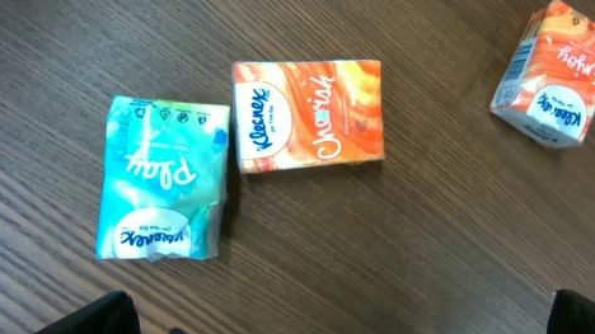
Operator: Compared to the small orange carton at column 556, row 78, which way vertically is the teal packet in the image, down or up?
Robot: Down.
Operator: Which horizontal direction does the teal packet take toward the small orange carton at column 556, row 78 in this image, right or left?
Robot: Right.
Operator: Which way across the photo must the orange pack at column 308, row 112 be dragged so that it reaches the teal packet? Answer right or left.
Robot: Left.
Operator: Does forward motion of 10 centimetres put the gripper's fingertips on the near side of the point level with the small orange carton at column 556, row 78? Yes or no?
Robot: Yes.
